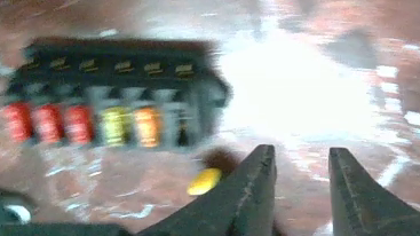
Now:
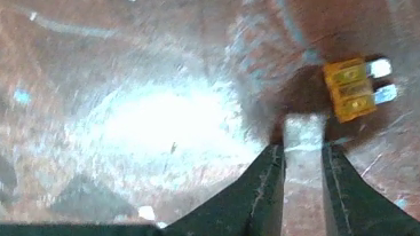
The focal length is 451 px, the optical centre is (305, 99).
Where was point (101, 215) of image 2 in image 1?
[354, 64]
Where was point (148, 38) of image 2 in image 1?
out of view
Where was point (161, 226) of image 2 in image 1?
[392, 85]
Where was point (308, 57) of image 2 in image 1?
out of view
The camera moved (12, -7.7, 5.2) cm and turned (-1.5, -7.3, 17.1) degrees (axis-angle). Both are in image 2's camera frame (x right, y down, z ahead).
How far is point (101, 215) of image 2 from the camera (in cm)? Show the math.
Same point in image 1: (354, 64)
Lens distortion: small
With the camera's turn undone = (354, 64) rotated by (1.5, 7.3, -17.1) degrees = (398, 30)
Parallax in x = 398 - 101 = 297 px
Pixels from centre = 398 - 305 = 93 px
Depth = (focal length * move right - pixels from centre * move ahead) / parallax = (451 * 12 - 93 * 5.2) / 297 = (5412 - 483.6) / 297 = 4928.4 / 297 = 16.6 cm
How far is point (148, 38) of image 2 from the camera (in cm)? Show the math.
Same point in image 1: out of view, so can't triangulate
Depth by eye ≈ 12.9 cm
